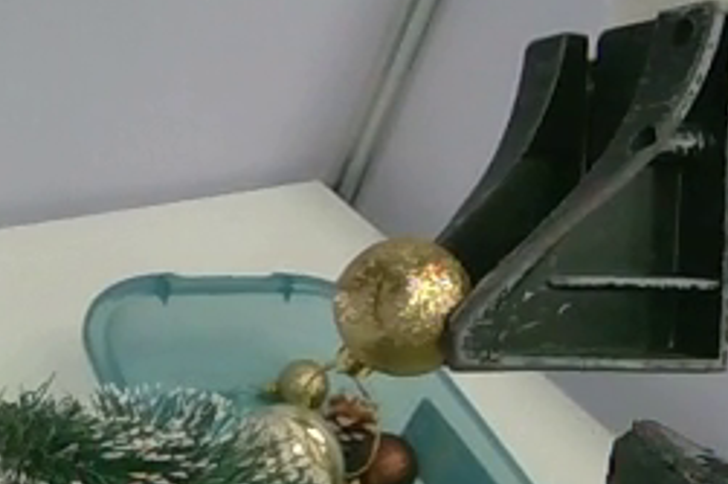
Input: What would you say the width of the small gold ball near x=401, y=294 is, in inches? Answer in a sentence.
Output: Width-wise, the small gold ball near x=401, y=294 comes in at 1.3 inches.
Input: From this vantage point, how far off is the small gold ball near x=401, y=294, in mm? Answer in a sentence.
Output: The distance between the lens and the small gold ball near x=401, y=294 is 296 millimeters.
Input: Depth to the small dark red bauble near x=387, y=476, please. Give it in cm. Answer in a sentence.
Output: Looking through the camera, the small dark red bauble near x=387, y=476 is about 75.5 centimeters away.
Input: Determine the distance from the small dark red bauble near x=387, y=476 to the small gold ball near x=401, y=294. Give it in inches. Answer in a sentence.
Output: The small gold ball near x=401, y=294 lies at a distance from the small dark red bauble near x=387, y=476 of about 18.8 inches.
